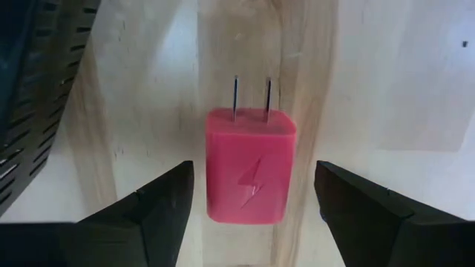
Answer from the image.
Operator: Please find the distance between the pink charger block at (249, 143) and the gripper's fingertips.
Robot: 1.2in
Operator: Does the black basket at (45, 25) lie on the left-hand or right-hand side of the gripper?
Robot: left
